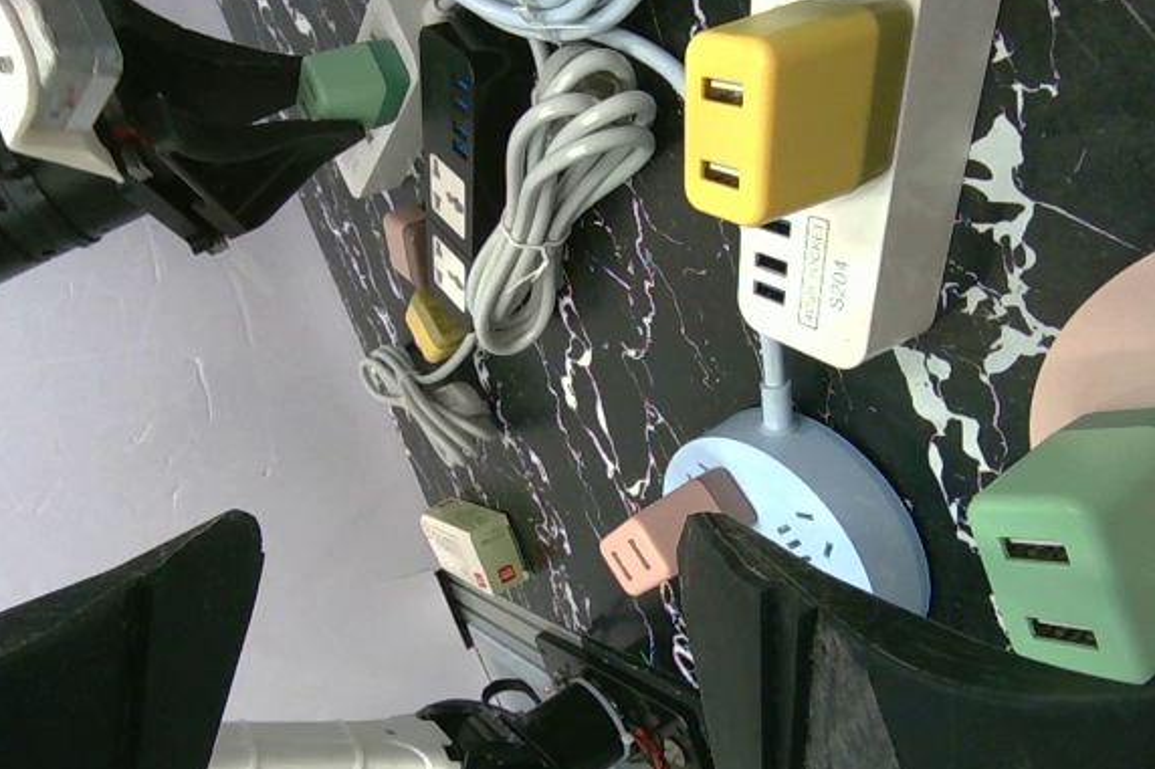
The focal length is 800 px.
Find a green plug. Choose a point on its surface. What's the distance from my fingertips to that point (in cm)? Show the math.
Where the fingertips would meet: pixel (469, 525), depth: about 14.9 cm
Green plug: pixel (356, 81), depth: about 37.8 cm
Forward = object depth - fingertip depth = 37.8 - 14.9 = 22.9 cm
Right of the fingertips: about -6.7 cm
Down from the fingertips: about -18.6 cm
Total distance = sqrt(forward^2 + right^2 + down^2) = sqrt(22.9^2 + (-6.7)^2 + (-18.6)^2) = 30.3 cm
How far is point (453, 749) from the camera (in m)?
0.49
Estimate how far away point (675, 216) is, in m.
0.31
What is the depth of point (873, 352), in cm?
22.4
